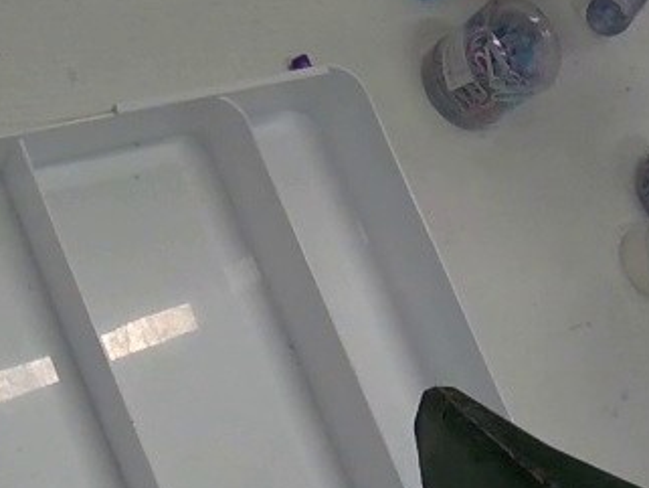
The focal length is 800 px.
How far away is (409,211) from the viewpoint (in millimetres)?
401

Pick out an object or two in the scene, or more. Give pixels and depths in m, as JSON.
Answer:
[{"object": "glossy white plastic tray", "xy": [201, 347], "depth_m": 0.349}]

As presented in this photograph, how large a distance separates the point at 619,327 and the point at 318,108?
24.5 centimetres

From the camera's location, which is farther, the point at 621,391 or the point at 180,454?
the point at 621,391

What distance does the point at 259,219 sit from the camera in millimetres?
372

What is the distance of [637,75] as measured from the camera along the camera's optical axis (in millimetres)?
628

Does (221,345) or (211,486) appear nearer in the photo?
(211,486)

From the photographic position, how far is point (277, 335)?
37.3 cm

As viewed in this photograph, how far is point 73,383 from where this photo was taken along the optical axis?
1.024 ft

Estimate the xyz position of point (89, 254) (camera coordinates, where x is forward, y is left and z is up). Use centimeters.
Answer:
(33.5, 10.1, -0.4)

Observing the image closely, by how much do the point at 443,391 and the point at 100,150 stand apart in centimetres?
25.3

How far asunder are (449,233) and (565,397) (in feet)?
0.382

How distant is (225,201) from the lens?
0.382m

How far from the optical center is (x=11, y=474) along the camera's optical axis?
28.6 centimetres

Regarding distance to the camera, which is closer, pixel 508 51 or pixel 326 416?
pixel 326 416

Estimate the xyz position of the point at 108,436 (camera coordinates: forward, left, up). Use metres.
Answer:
(0.312, 0.088, -0.078)

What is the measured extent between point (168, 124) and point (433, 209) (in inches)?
6.78

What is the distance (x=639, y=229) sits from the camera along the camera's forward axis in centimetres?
54.8
